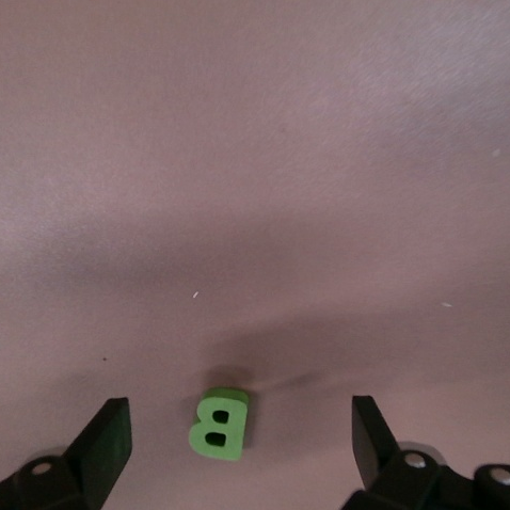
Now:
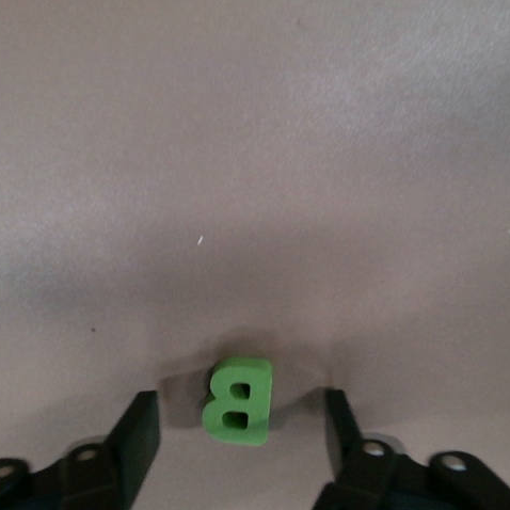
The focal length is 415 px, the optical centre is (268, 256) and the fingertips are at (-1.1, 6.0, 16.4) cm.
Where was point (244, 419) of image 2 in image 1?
[223, 439]
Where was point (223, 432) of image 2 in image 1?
[206, 448]
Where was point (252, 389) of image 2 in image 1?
[230, 416]
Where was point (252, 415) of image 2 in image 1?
[229, 436]
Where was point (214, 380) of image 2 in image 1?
[200, 406]
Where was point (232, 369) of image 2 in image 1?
[215, 399]
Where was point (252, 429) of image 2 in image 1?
[229, 447]
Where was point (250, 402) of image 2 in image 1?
[228, 426]
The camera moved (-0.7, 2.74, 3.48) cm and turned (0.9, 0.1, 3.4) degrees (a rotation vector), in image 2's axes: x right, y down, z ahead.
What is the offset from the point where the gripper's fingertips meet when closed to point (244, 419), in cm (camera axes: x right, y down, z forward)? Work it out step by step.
Same point in image 1: (223, 439)
Lens distortion: small
Without the rotation = (223, 439) rotated by (-0.9, -0.1, -3.4) degrees = (233, 449)
Disparity in y = 449 - 419 = 30 px
Pixels from centre = 449 - 256 = 193 px
Depth = (focal length × move down - pixels from centre × move ahead) / disparity = (415 × 2.74 - 193 × 3.48) / 30 = (1137.1 - 671.64) / 30 = 465.46 / 30 = 15.5 cm
Right of the camera = (x - centre x) × depth / focal length = (244 - 268) × 15.5 / 415 = -0.9 cm
Down from the camera = (y - centre y) × depth / focal length = (419 - 256) × 15.5 / 415 = 6.1 cm
Offset = (right, down, depth) - fingertips = (-0.9, 6.1, 15.5) - (-1.1, 6.0, 16.4) = (0.2, 0.1, -0.9) cm
Would closing now pinch that exact spot? yes
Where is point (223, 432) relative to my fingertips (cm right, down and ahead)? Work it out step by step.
Same point in image 1: (206, 448)
Lens distortion: small
Without the rotation = (206, 448) rotated by (-0.9, -0.1, -3.4) degrees = (217, 459)
Disparity in y = 459 - 432 = 27 px
Pixels from centre = 459 - 256 = 203 px
Depth = (focal length × move down - pixels from centre × move ahead) / disparity = (415 × 2.74 - 203 × 3.48) / 27 = (1137.1 - 706.44) / 27 = 430.66 / 27 = 16.0 cm
Right of the camera = (x - centre x) × depth / focal length = (223 - 268) × 16.0 / 415 = -1.7 cm
Down from the camera = (y - centre y) × depth / focal length = (432 - 256) × 16.0 / 415 = 6.8 cm
Offset = (right, down, depth) - fingertips = (-1.7, 6.8, 16.0) - (-1.1, 6.0, 16.4) = (-0.6, 0.8, -0.4) cm
Would closing now pinch that exact spot? yes
